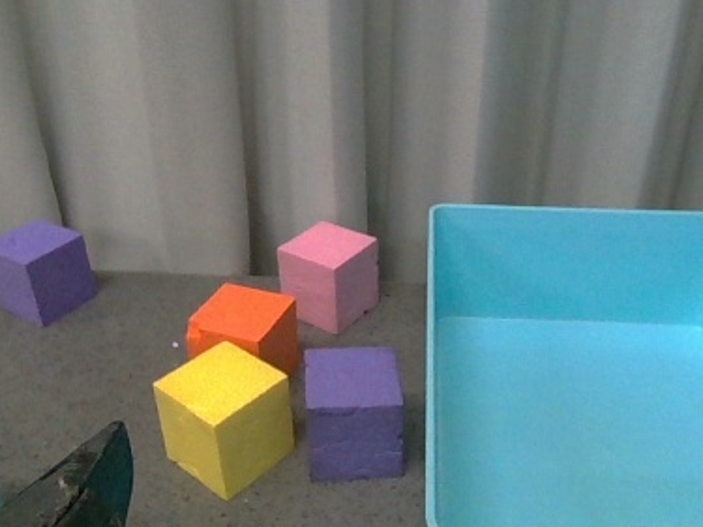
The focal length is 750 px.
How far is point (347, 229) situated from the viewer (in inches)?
26.32

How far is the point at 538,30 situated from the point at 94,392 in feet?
1.504

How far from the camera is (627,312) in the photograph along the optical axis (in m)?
0.609

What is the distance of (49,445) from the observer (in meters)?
0.499

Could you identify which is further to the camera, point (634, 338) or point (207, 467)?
point (634, 338)

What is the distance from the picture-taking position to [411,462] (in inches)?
18.65

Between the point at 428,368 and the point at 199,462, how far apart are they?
6.31 inches

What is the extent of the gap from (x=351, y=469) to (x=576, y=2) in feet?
1.384

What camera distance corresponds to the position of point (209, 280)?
684 mm

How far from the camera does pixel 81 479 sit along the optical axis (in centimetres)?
8.4

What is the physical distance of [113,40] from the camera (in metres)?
0.607

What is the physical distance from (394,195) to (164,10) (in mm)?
255

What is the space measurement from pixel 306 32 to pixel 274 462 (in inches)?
12.94

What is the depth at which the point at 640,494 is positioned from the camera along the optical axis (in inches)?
17.66

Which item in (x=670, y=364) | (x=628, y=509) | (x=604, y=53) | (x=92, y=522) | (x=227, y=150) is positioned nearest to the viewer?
(x=92, y=522)

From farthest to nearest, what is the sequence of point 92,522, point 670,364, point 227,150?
1. point 227,150
2. point 670,364
3. point 92,522

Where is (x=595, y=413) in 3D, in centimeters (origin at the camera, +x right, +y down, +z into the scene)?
(16.9, 10.4, 51.4)

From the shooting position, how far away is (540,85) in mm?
654

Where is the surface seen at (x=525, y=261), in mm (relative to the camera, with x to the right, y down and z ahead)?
(140, -1, 599)

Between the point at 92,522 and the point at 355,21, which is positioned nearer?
the point at 92,522

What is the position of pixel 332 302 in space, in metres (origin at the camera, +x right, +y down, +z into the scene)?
(-0.015, 0.032, 0.598)

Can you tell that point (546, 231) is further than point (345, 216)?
No

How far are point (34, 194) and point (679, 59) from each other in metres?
0.557
